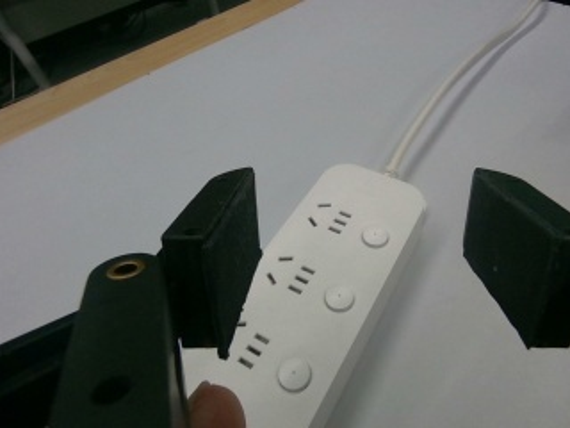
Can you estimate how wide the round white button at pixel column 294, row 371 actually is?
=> Best guess: 0.6 inches.
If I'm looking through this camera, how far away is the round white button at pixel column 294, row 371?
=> Somewhere near 6.8 inches.
